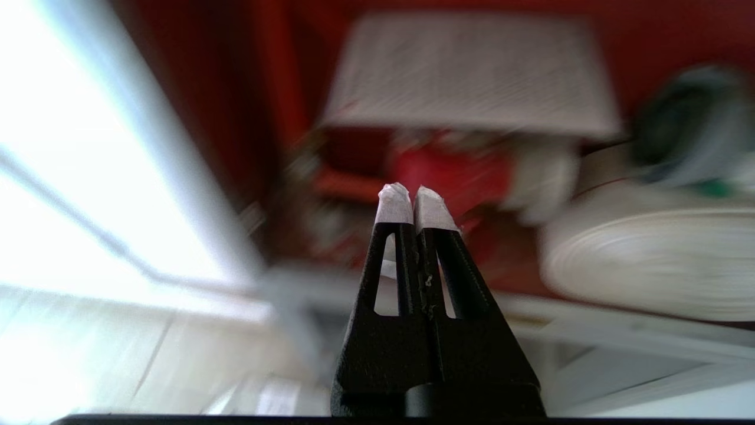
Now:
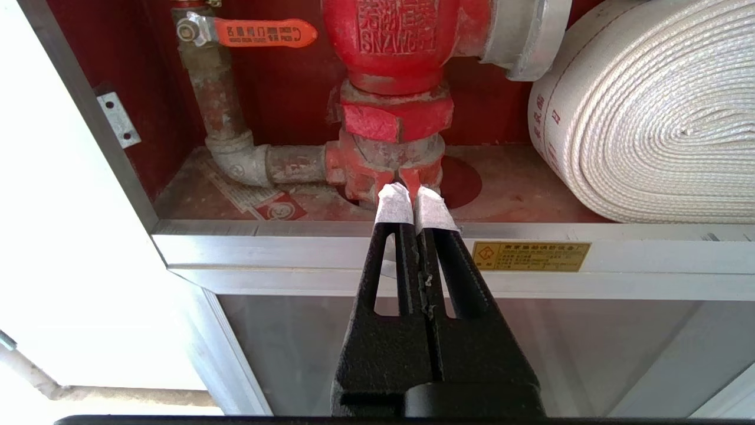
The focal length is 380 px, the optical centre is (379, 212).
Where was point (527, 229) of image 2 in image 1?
[514, 295]
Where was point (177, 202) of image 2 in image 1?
[276, 239]
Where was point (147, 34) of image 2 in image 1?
[259, 133]
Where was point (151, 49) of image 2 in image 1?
[261, 141]
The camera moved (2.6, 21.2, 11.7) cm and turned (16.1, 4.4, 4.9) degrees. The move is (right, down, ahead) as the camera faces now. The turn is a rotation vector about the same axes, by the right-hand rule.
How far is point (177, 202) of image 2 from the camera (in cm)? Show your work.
Match in image 1: (276, 239)
Lens distortion: small
Corrected for the turn = (276, 239) rotated by (-16.1, -4.4, -4.9) degrees = (243, 365)
Parallax in y = 365 − 202 = 163 px
Pixels from centre = 365 − 212 = 153 px
Depth = (focal length × move down − pixels from centre × move ahead) ÷ parallax = (380 × 21.2 − 153 × 11.7) ÷ 163 = (8056 − 1790.1) ÷ 163 = 6265.9 ÷ 163 = 38.4 cm
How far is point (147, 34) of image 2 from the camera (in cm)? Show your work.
Match in image 1: (259, 133)
Lens distortion: small
Corrected for the turn = (259, 133) rotated by (-16.1, -4.4, -4.9) degrees = (226, 252)
Parallax in y = 252 − 34 = 218 px
Pixels from centre = 252 − 212 = 40 px
Depth = (focal length × move down − pixels from centre × move ahead) ÷ parallax = (380 × 21.2 − 40 × 11.7) ÷ 218 = (8056 − 468) ÷ 218 = 7588 ÷ 218 = 34.8 cm
